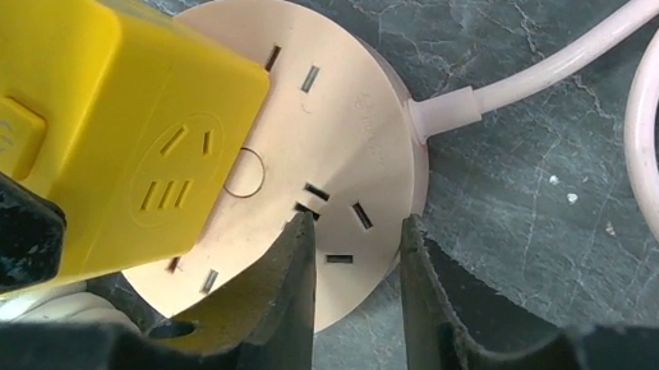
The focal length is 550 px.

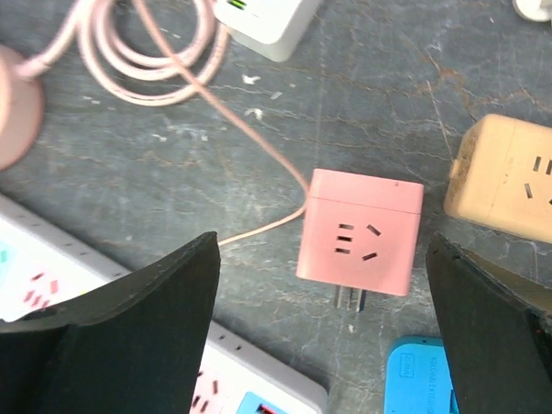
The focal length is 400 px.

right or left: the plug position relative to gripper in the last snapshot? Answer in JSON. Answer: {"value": "right"}
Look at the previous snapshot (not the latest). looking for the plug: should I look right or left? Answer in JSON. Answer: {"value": "left"}
